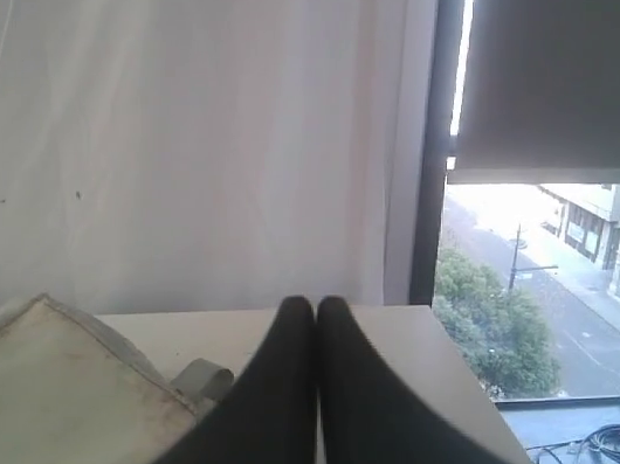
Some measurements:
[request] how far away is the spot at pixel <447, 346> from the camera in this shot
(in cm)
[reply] 78.2 centimetres
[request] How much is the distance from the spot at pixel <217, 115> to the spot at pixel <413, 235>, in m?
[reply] 0.355 metres
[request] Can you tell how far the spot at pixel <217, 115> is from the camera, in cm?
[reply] 77.1 centimetres
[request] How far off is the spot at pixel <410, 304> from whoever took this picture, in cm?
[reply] 94.2 centimetres
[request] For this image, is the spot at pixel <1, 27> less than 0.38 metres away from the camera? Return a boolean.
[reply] False
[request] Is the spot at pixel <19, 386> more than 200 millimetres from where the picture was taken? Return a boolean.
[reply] True
